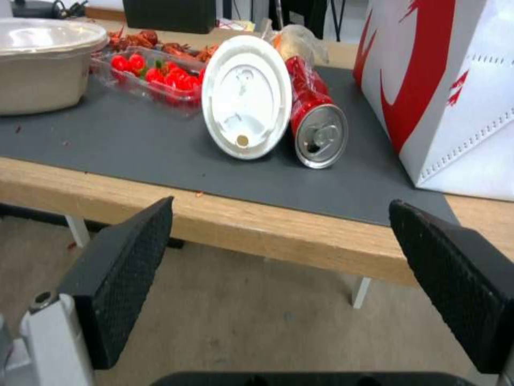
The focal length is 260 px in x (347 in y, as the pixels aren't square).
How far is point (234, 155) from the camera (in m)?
0.268
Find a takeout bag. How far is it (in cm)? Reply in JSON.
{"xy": [434, 68], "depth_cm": 23.1}
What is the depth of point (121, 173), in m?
0.251
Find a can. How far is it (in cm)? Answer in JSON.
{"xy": [318, 122], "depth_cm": 25.3}
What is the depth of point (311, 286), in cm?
115.7
